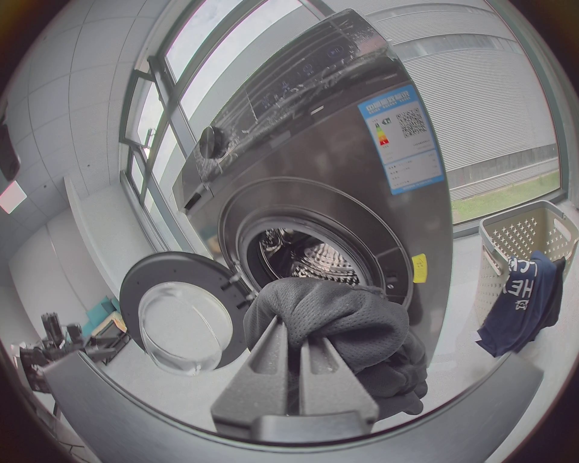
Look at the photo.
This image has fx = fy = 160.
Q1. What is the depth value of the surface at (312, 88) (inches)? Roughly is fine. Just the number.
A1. 6

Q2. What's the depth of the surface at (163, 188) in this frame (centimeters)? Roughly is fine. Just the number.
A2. 202

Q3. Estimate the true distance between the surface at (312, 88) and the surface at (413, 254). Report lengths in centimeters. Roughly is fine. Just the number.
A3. 25

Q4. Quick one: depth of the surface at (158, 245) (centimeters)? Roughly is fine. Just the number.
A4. 296

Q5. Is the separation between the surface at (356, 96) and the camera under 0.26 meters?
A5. yes

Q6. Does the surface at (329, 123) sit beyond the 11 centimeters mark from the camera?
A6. yes

